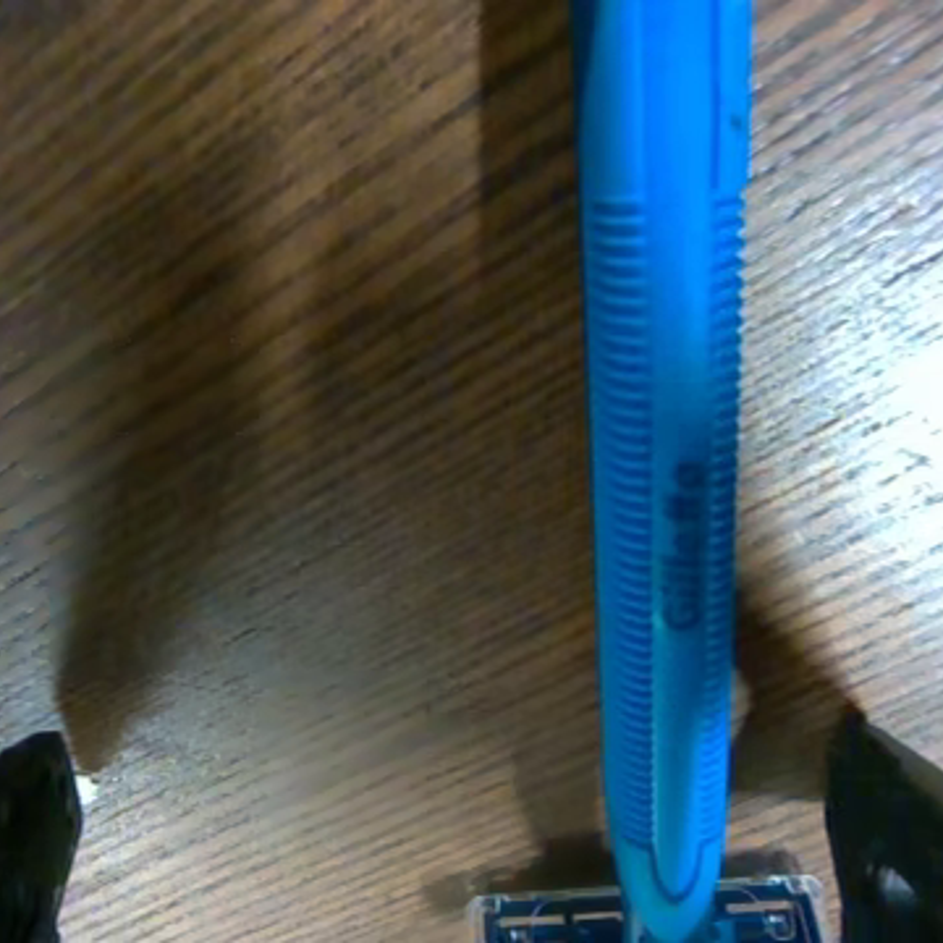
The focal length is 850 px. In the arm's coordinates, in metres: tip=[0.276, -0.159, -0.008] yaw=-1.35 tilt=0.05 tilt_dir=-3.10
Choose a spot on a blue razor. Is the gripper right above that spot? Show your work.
Blue razor: pixel (664, 394)
Spot straight below the gripper: (418, 761)
Offset right in the picture ≈ 0.019 m
Offset up in the picture ≈ 0.051 m
Picture right, in the arm's axes = (cos(yaw), sin(yaw)) = (cos(-1.35), sin(-1.35)) = (0.219, -0.976)
Picture up, in the arm's axes = (-sin(yaw), cos(yaw)) = (0.976, 0.219)
Move = offset right · picture right + offset up · picture up = 0.019 · (0.219, -0.976) + 0.051 · (0.976, 0.219) = (0.054, -0.007) m
Goal = tip + move = (0.276, -0.159) + (0.054, -0.007) = (0.330, -0.166) m
Distance to move = √(0.054² + (-0.007)²) = 0.054 m
Lined up (within 0.02 m)? 0.054 ≥ 0.02, so no
